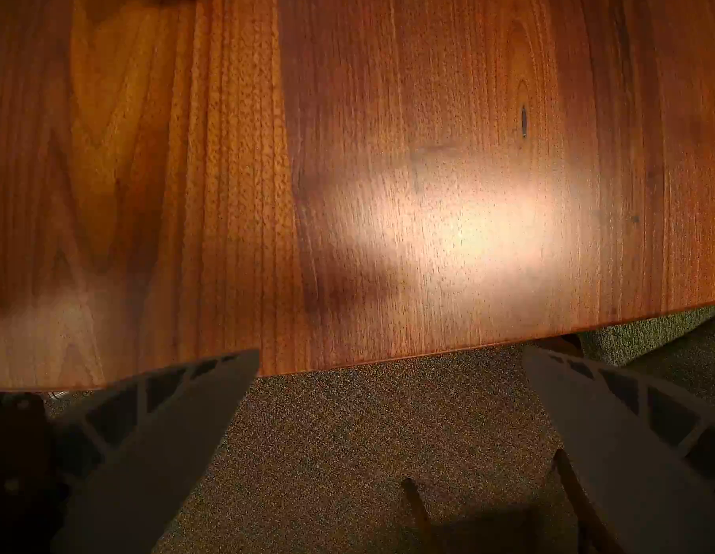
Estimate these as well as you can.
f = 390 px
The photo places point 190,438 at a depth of eighty-three millimetres.
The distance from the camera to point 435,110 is two hundred eleven millimetres.
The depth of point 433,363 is one thousand thirty-five millimetres.
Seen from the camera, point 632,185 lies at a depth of two hundred twenty-two millimetres.
